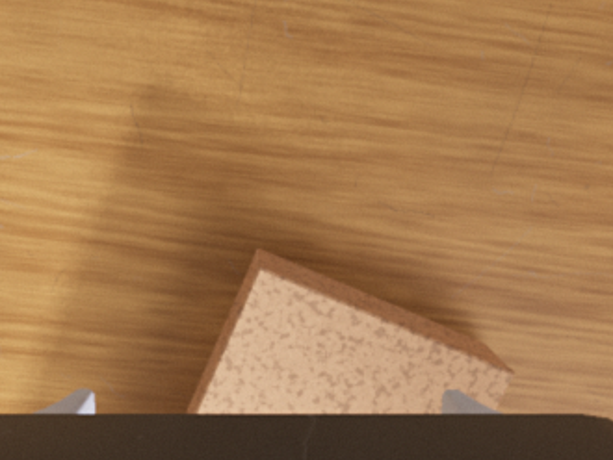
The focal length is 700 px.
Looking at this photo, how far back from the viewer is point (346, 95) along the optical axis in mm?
238

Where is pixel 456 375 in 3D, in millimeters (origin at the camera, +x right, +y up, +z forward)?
(47, -47, 223)

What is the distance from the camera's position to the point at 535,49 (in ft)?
0.788

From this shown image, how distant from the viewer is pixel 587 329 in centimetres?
25.8

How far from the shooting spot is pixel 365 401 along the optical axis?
0.728 feet

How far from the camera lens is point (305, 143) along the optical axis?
0.239 m

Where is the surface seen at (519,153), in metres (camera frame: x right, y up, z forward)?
(0.072, 0.026, 0.245)

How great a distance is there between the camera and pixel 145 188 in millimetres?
237

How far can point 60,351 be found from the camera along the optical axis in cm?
24.4

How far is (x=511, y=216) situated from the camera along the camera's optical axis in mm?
249

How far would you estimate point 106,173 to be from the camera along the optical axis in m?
0.235
